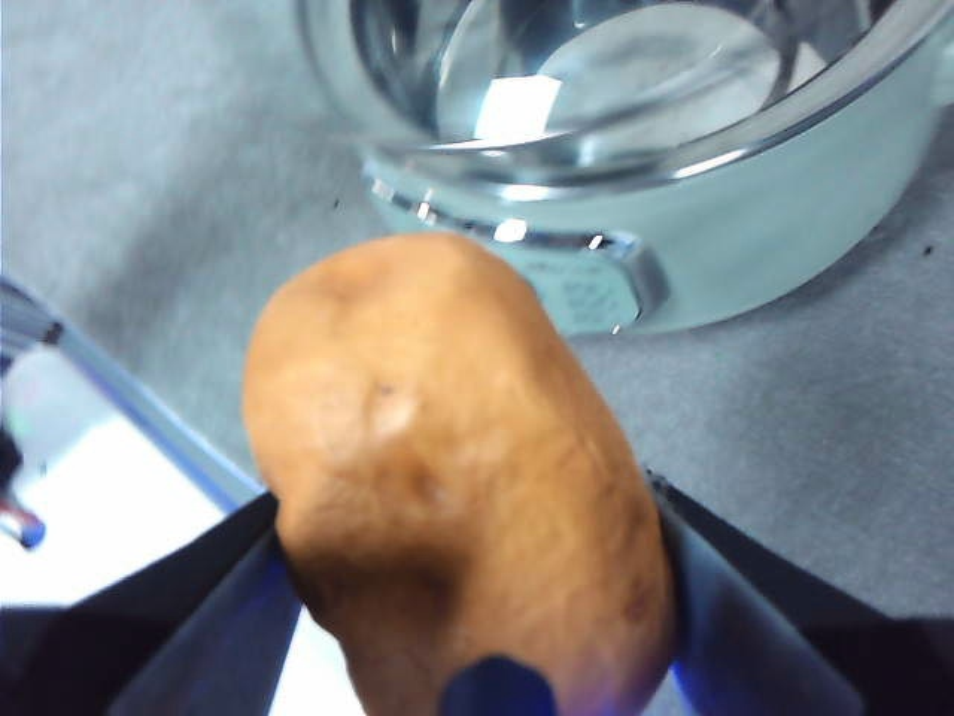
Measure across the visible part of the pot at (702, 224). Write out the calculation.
Actual span ≈ 20.0 cm
Edge pixels: (364, 167), (915, 167)
Apparent span = 915 - 364 = 551 px
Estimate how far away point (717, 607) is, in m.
0.098
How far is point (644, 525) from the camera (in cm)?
9.9
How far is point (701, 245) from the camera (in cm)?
22.1
